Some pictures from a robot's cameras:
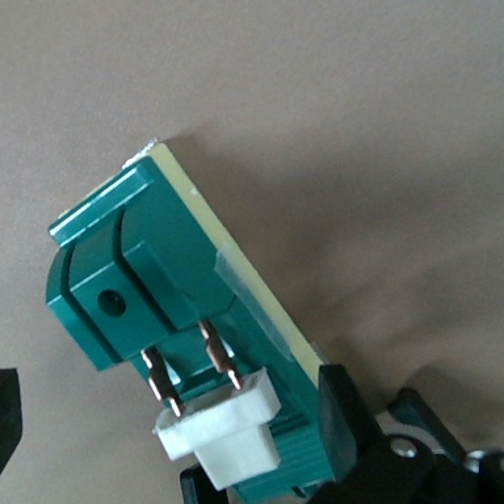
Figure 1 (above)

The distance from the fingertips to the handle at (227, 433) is 1.0 inches.
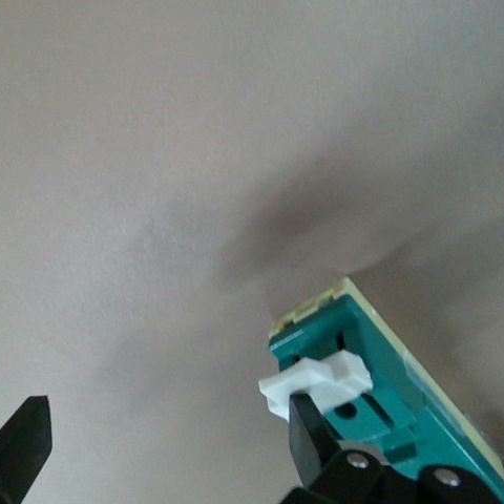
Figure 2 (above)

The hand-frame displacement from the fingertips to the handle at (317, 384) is 2.2 inches to the right, 0.5 inches up and 0.5 inches back.
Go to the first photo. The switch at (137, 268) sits 1.9 inches from the gripper's fingertips.
